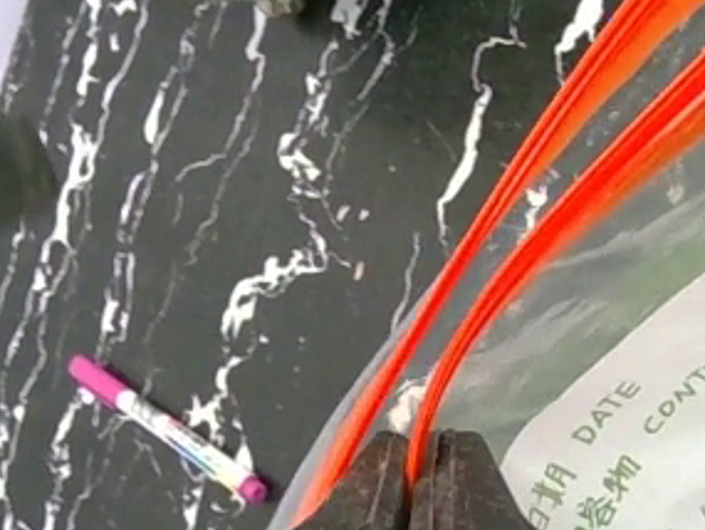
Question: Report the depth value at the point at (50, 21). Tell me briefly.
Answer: That's 0.639 meters.

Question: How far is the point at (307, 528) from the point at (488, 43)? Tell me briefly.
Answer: Around 0.348 meters, point to point.

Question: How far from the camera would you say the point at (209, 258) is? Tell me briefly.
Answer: Its depth is about 0.505 meters.

